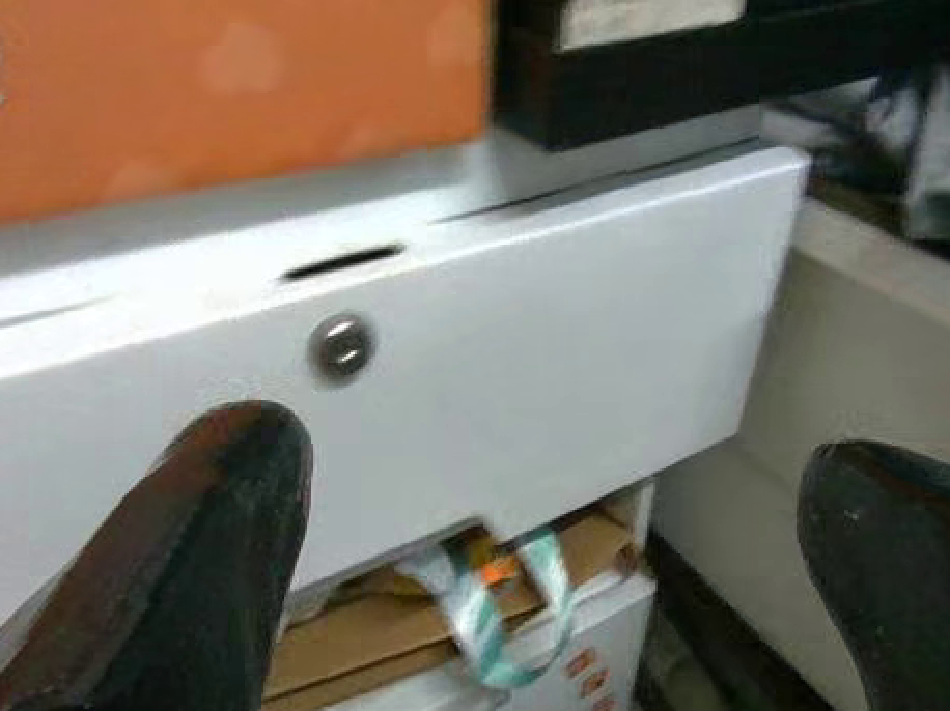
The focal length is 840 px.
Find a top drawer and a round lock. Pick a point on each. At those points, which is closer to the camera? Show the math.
Top drawer: at (565, 338), depth ≈ 32.0 cm
Round lock: at (343, 338), depth ≈ 26.4 cm
Compare the depths: 26.4 < 32.0
Closer: round lock
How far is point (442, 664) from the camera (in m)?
0.450
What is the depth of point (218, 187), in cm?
23.6
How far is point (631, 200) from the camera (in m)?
0.302
